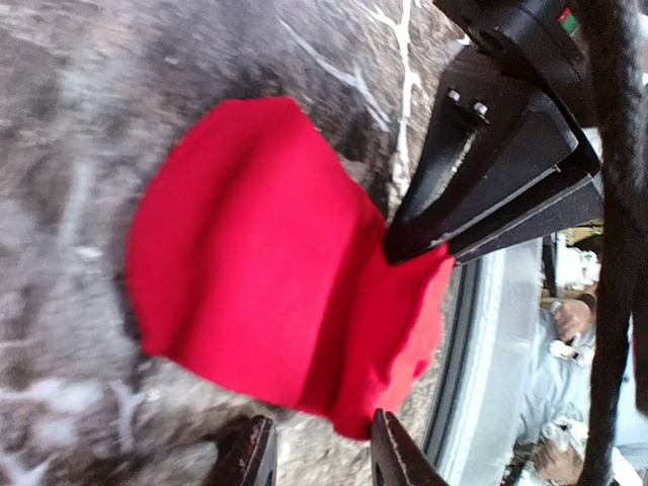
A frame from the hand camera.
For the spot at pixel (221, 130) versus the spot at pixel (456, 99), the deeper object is the spot at pixel (456, 99).
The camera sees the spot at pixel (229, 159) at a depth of 8.4cm.
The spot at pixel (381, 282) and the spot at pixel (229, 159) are 6.3cm apart.
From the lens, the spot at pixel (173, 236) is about 7.4cm away.
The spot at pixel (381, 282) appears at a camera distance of 11.4cm.
